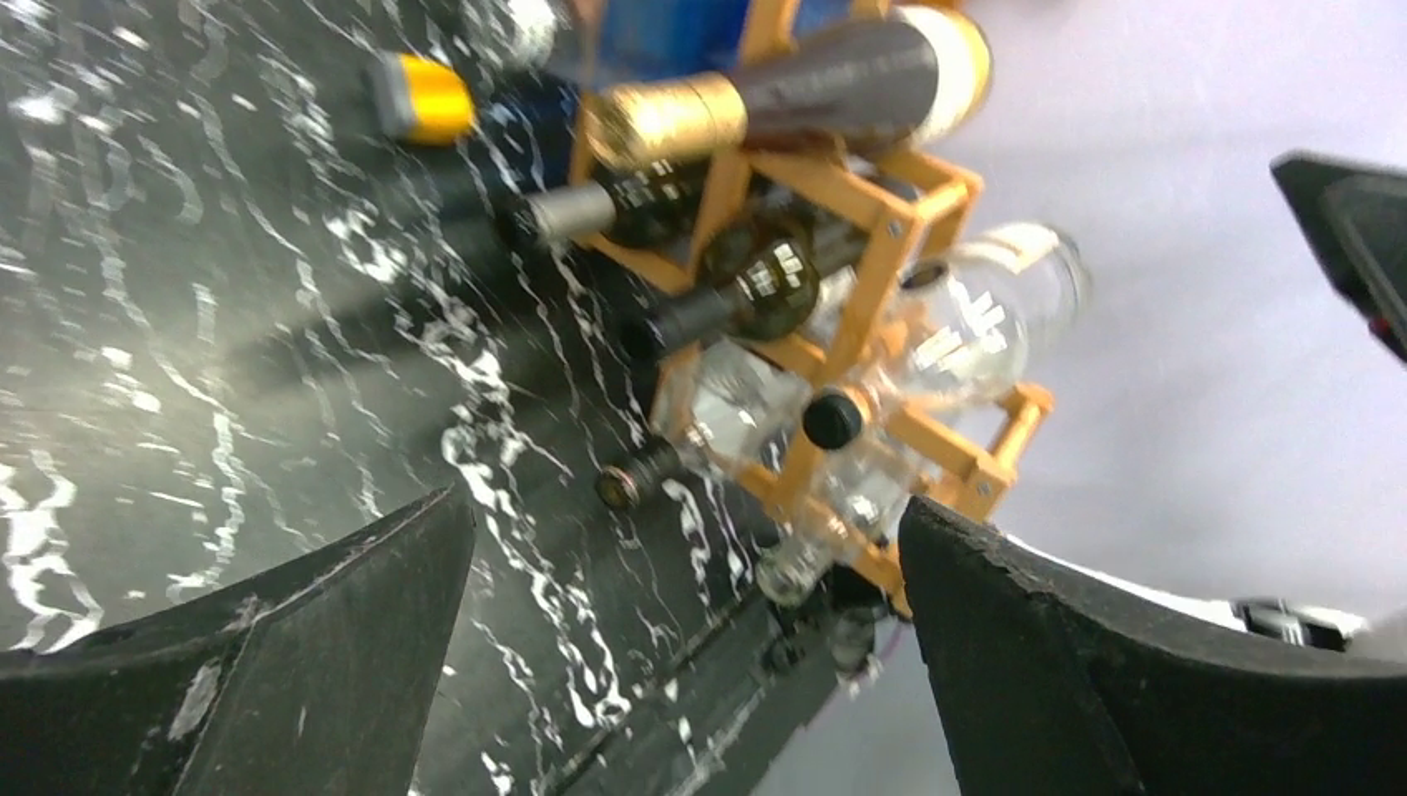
Prompt: What does the cap located at (833, 418) measure across?
Response: I'd estimate 2.7 cm.

Prompt: Measure the wine rack located at (911, 224) to the cap located at (833, 418), straight line.
Response: 11.5 cm or so.

Prompt: Tell me the distance between the camera and the bottle located at (876, 87).
Response: 35.3 cm from the camera.

